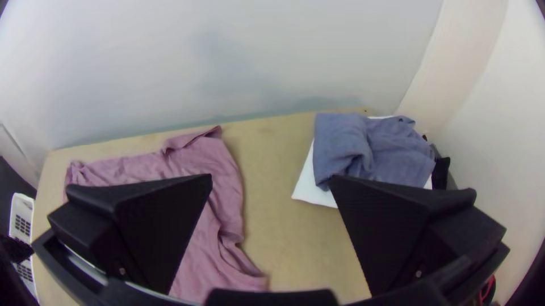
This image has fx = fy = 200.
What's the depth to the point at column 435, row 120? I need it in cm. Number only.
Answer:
95.6
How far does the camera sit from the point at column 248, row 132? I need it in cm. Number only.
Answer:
45.4
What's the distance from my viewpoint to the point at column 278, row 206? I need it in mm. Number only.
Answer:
345
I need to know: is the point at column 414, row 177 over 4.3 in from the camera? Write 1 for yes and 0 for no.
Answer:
1
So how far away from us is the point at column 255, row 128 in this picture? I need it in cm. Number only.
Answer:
46.3
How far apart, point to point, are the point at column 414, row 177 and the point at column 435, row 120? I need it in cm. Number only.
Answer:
109.0
